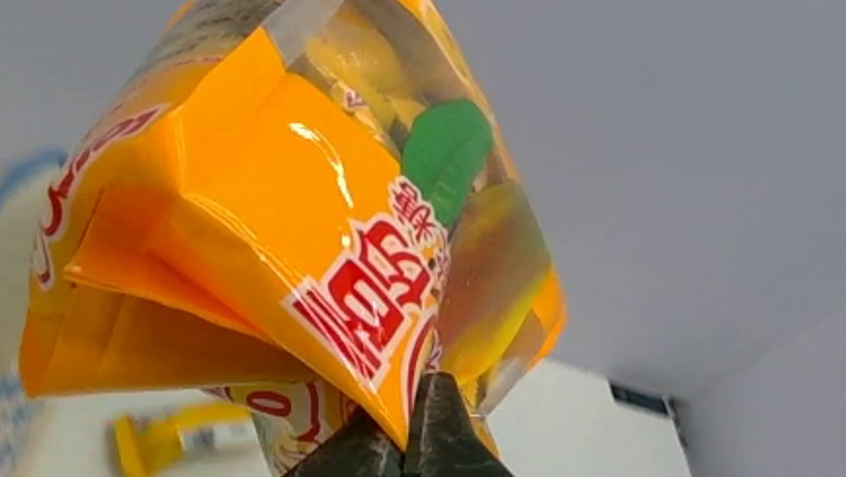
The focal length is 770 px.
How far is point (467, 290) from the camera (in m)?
0.159
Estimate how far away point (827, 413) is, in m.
0.944
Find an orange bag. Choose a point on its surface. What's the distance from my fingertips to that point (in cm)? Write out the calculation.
Where the fingertips would meet: at (420, 389), depth ≈ 14.9 cm
Orange bag: at (292, 227), depth ≈ 10.7 cm
Forward = object depth - fingertip depth = 10.7 - 14.9 = -4.2 cm
Right of the fingertips ≈ -1.6 cm
Down from the fingertips ≈ -2.7 cm
Total distance = sqrt(forward^2 + right^2 + down^2) = sqrt((-4.2)^2 + (-1.6)^2 + (-2.7)^2) = 5.2 cm
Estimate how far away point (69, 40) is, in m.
0.579
